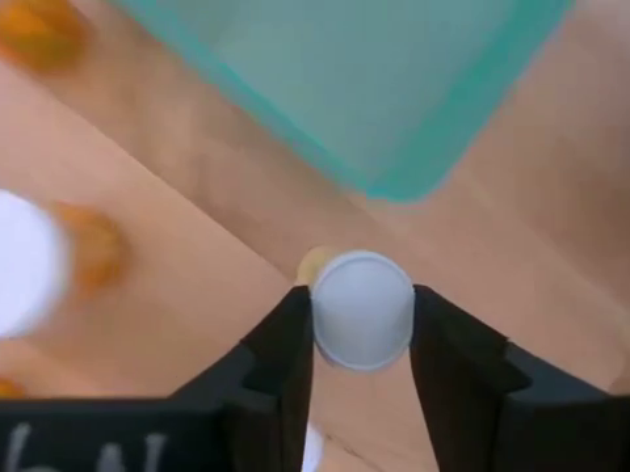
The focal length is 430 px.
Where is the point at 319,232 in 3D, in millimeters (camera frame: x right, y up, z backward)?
(2, 2, -205)

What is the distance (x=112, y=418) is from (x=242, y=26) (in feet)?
0.666

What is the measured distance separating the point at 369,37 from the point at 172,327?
0.553 ft

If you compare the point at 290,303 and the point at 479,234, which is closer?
the point at 290,303

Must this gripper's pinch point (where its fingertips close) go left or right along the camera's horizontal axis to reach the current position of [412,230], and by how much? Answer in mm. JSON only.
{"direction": "right", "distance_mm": 35}

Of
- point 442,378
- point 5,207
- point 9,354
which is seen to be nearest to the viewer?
point 442,378

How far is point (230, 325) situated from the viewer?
200 mm

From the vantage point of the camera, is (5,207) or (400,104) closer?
(5,207)

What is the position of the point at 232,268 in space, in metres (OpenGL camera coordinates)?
(-0.038, -0.015, -0.201)

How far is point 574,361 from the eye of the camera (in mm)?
220

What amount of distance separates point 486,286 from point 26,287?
0.195 meters

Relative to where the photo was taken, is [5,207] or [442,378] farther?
[5,207]

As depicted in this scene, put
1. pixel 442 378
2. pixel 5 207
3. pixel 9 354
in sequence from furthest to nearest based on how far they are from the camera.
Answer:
pixel 9 354 > pixel 5 207 > pixel 442 378

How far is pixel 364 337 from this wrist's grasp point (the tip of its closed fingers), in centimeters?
1.0

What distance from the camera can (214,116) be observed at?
20.0 cm

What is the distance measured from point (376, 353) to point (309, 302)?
0.022 meters

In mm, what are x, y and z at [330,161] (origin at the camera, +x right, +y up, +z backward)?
(7, 36, -205)

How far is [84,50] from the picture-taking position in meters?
0.194

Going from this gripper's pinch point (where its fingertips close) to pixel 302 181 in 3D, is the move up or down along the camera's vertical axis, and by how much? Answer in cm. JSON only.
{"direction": "up", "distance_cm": 4.5}

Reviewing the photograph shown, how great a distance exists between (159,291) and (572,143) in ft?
0.728

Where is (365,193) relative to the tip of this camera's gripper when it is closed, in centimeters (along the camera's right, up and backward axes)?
(1.1, 4.0, -9.8)

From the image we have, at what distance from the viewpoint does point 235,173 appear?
7.90 inches

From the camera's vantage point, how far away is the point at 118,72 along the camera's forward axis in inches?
7.69

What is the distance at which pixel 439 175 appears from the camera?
211mm

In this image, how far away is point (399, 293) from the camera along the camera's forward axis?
101 millimetres

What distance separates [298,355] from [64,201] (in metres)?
0.169

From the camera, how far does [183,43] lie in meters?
0.198
